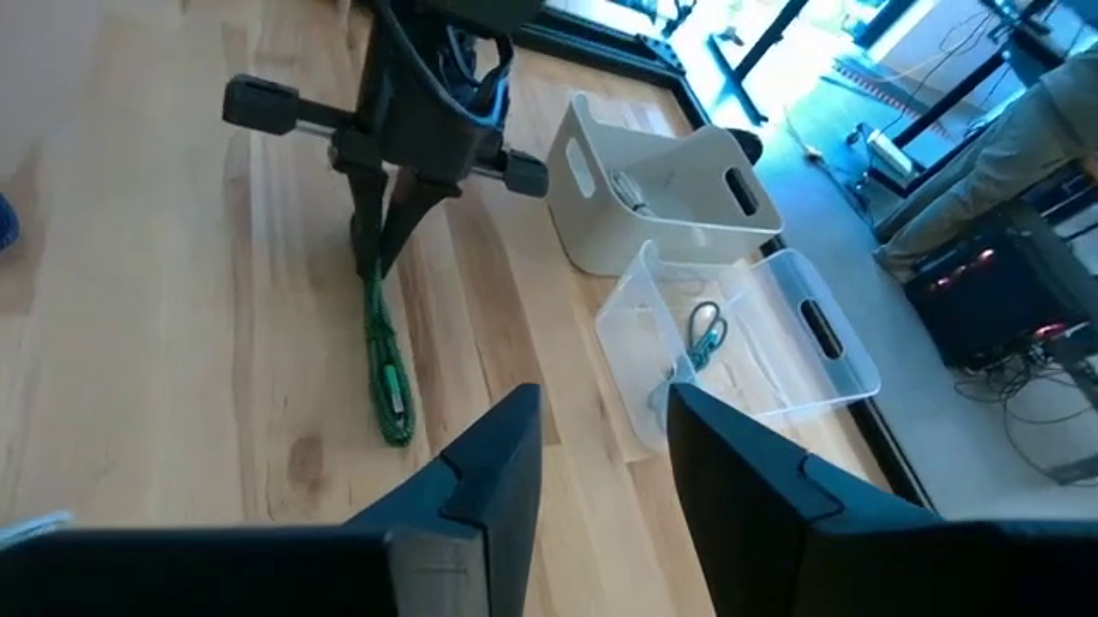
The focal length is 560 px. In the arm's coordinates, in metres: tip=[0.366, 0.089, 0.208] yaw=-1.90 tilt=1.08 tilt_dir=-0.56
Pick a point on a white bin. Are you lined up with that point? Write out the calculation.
White bin: pixel (772, 374)
Going straight down, the gripper lands at: (394, 612)
Gap right in the image ≈ 0.299 m
Gap up in the image ≈ 0.219 m
Image right, in the arm's axes = (cos(yaw), sin(yaw)) = (cos(-1.90), sin(-1.90)) = (-0.323, -0.946)
Image up, in the arm's axes = (-sin(yaw), cos(yaw)) = (0.946, -0.323)
Move = gap right * image right + gap up * image up = 0.299 * (-0.323, -0.946) + 0.219 * (0.946, -0.323) = (0.111, -0.354) m
Target = tip + move = (0.366, 0.089) + (0.111, -0.354) = (0.477, -0.265) m
Distance to move = sqrt(0.111^2 + (-0.354)^2) = 0.371 m
Lined up (within 0.02 m)? 0.371 >= 0.02, so no
